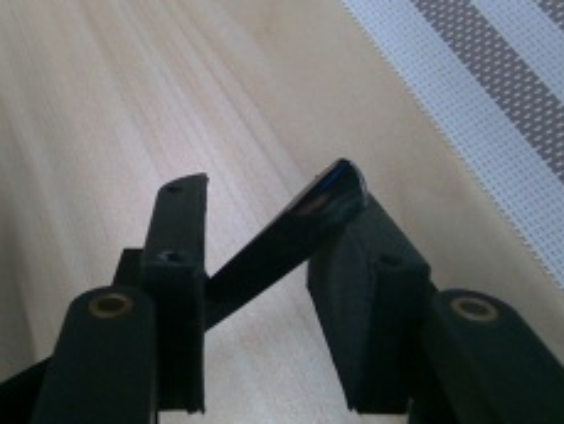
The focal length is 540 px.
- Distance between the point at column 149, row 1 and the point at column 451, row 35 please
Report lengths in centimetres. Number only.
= 9.9
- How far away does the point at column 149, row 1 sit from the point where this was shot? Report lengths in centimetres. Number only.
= 17.8
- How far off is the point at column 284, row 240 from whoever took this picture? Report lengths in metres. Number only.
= 0.085
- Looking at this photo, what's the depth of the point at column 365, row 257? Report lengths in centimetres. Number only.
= 7.7
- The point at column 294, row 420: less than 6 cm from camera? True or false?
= false
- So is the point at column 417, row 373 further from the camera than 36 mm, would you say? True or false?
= true
